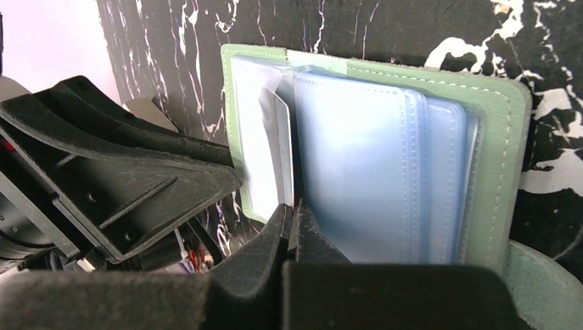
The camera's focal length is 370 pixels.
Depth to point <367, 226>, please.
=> 4.9 inches
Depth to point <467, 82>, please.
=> 3.4 inches
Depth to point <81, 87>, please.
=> 9.1 inches
